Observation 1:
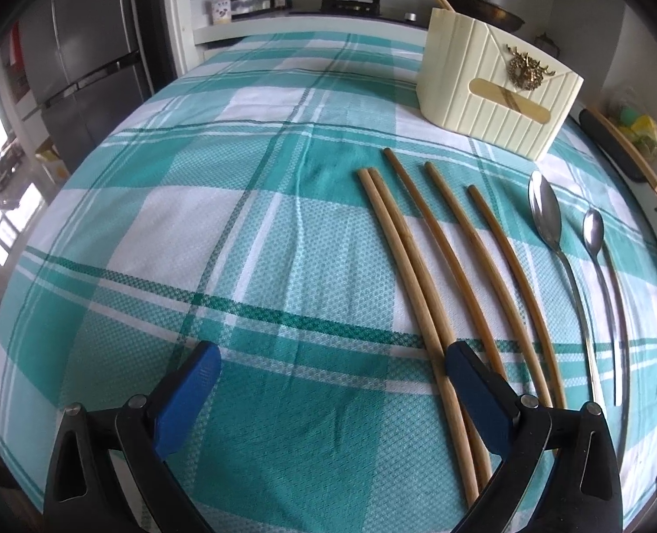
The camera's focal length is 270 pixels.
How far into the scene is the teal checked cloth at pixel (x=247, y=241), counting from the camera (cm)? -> Approx. 14.3 cm
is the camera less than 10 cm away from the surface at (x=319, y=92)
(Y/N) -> N
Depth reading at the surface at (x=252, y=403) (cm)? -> Approx. 10.0 cm
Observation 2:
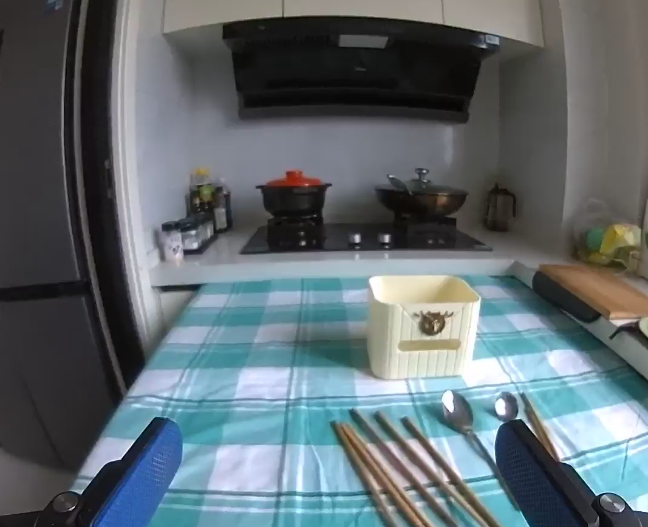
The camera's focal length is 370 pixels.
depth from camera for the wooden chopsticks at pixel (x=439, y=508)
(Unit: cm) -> Approx. 30.4 cm
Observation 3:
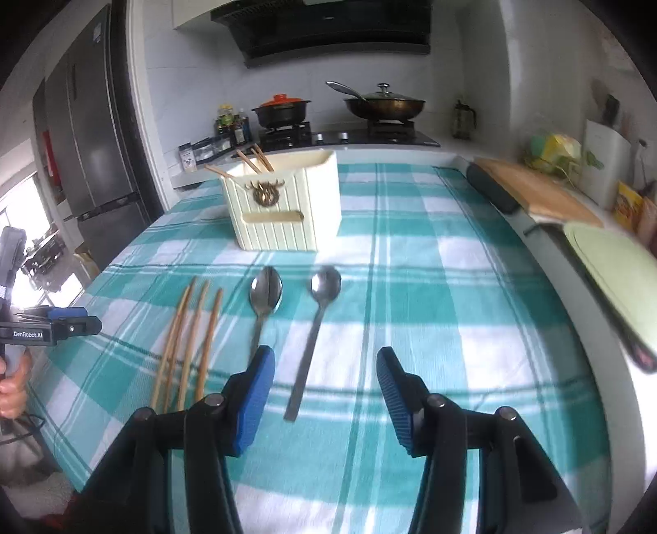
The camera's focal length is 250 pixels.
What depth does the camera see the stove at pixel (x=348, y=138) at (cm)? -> Approx. 81.8 cm
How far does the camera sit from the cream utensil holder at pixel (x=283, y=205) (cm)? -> Approx. 33.0 cm
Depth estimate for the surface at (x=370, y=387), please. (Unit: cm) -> Approx. 20.4 cm
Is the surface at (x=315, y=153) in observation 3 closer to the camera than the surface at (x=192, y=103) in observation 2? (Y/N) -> Y
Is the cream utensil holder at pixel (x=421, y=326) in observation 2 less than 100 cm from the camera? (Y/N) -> Y
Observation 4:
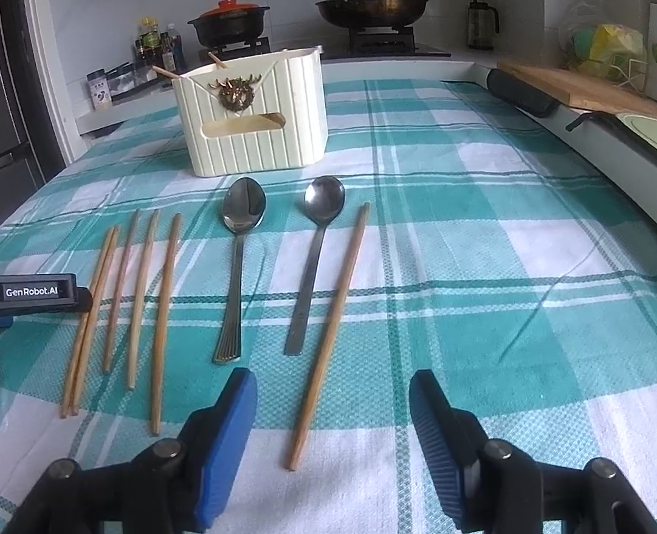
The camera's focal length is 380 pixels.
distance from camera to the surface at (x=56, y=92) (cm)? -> Approx. 70.9 cm
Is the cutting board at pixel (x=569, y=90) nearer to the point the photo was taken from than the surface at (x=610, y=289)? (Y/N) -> N
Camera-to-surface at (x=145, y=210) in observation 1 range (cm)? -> Approx. 15.6 cm
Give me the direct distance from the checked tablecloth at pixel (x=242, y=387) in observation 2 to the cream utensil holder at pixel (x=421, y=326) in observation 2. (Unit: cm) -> Approx. 28.0 cm
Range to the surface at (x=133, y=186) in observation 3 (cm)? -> Approx. 78.1 cm
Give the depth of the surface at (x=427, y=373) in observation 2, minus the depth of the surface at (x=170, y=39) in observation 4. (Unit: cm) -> -54.9 cm
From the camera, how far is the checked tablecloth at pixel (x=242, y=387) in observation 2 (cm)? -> Approx. 53.4 cm
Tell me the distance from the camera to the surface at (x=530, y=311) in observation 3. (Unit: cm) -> Approx. 23.2 cm
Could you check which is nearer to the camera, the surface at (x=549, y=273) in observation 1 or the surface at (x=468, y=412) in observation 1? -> The surface at (x=468, y=412) in observation 1
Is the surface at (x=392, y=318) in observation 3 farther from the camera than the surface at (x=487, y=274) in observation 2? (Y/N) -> N
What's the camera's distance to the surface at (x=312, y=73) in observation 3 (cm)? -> Approx. 93.2 cm
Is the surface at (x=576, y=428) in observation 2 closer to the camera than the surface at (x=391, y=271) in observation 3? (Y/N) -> N
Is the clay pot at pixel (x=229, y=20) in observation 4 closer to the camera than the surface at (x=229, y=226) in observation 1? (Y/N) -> N
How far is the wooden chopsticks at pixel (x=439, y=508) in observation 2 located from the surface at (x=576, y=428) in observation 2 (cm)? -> Approx. 24.9 cm
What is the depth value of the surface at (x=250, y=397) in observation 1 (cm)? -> Approx. 10.2 cm
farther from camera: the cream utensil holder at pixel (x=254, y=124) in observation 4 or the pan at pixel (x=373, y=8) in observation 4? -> The pan
